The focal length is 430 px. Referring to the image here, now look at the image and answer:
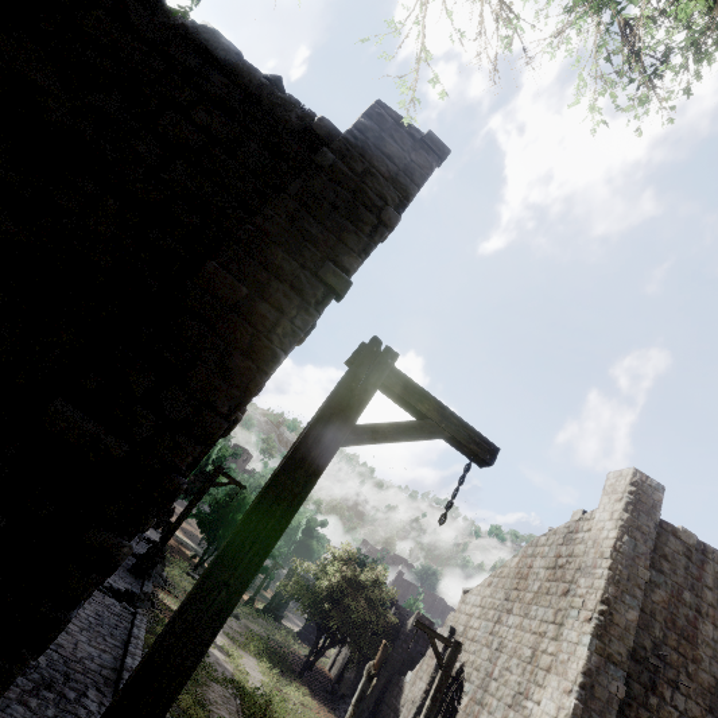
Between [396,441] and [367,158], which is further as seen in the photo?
[367,158]

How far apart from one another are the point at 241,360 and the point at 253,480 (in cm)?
6422

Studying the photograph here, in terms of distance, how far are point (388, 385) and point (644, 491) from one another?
14.4 metres

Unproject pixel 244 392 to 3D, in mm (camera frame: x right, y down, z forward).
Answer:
(-1206, 361, 4650)

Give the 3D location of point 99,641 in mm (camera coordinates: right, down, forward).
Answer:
(-5183, 5664, 8652)

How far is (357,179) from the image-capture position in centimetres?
602

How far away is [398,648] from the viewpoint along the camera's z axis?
77.0ft

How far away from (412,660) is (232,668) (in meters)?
10.9

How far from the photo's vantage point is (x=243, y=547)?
2836 millimetres

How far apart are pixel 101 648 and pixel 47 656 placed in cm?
167

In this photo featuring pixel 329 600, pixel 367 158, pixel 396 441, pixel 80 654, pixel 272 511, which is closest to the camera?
pixel 272 511

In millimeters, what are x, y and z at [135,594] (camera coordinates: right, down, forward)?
(-6993, 7410, 13595)

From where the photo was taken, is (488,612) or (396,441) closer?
(396,441)

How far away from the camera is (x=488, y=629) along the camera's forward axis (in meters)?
17.1

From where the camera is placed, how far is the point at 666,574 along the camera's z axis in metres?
13.0

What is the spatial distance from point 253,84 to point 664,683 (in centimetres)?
1771

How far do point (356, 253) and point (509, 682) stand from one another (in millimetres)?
15824

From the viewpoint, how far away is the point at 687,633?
1232 cm

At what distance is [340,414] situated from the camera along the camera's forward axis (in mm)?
3341

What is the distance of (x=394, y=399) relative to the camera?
12.2 feet

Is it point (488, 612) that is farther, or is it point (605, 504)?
point (488, 612)

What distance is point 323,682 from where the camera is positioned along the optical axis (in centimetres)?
2778

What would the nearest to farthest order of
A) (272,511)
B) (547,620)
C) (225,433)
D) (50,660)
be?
(272,511) < (225,433) < (50,660) < (547,620)
